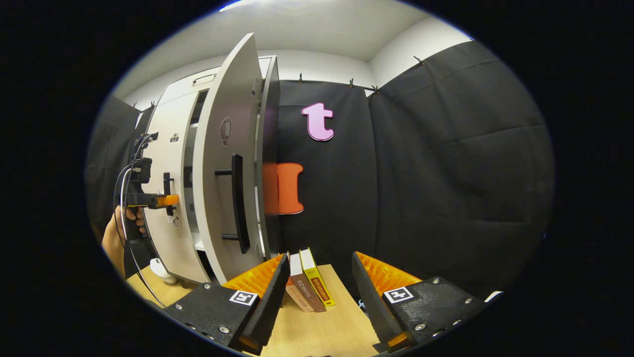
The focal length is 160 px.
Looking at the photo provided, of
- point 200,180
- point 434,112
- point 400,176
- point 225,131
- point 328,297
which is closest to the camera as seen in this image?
point 200,180

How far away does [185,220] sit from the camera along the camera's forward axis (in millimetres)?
333

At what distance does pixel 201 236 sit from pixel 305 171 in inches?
31.48

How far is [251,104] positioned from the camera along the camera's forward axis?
1.111 feet

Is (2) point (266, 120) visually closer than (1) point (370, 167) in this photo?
Yes

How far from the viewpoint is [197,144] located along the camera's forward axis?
5.46 inches

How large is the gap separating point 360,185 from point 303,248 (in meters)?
0.559

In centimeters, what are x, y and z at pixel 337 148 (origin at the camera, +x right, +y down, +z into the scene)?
(12.2, -23.7, 97.0)

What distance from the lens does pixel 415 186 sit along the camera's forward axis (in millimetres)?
742

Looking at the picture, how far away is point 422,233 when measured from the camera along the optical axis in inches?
25.81

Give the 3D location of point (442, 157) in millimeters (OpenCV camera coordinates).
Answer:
(605, -137, 589)

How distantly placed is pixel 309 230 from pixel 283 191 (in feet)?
0.998

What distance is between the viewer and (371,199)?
0.959 m

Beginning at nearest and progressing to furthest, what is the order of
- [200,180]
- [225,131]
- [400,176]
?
[200,180], [225,131], [400,176]

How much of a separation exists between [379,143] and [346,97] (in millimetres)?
478

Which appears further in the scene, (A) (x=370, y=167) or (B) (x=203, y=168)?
(A) (x=370, y=167)

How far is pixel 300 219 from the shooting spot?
89.4 cm

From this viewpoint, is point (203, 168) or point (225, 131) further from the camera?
point (225, 131)

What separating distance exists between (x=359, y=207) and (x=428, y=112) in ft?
2.530

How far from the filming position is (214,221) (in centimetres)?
16.1

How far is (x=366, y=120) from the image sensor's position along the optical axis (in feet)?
3.404

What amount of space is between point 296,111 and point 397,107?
679 millimetres

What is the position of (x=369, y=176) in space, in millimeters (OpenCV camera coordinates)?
(327, -40, 976)
